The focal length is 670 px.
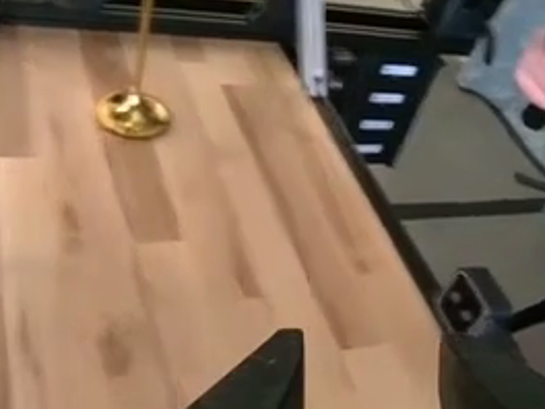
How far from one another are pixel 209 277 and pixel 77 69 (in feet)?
0.930

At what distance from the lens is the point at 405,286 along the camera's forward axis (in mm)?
558

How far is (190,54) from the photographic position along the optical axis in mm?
746

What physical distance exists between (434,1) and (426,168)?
4.770 feet

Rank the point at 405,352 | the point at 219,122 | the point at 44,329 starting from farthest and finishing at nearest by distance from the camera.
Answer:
1. the point at 219,122
2. the point at 405,352
3. the point at 44,329

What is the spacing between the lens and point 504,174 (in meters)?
2.411

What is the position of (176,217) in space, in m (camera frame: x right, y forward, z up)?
(-0.077, 0.554, -0.012)

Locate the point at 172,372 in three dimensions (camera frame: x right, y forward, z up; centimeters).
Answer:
(-6.6, 44.3, -11.2)

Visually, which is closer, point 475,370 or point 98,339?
point 475,370

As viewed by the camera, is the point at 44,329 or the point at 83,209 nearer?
the point at 44,329

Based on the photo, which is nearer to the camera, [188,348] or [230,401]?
[230,401]

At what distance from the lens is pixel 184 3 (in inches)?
31.46

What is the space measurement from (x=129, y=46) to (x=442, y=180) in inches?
68.18

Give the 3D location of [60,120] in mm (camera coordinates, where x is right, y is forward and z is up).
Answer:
(-186, 612, 73)

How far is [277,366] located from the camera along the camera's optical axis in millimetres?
89

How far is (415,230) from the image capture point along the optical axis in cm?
205.3

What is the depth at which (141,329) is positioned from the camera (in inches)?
18.28

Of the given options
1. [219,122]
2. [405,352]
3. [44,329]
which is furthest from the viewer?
[219,122]

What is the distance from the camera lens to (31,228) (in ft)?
1.674

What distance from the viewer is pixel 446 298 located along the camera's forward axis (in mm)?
523

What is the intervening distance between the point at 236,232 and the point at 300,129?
7.02 inches

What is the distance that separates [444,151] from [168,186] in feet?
6.557

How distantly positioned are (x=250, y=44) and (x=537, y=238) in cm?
166.8
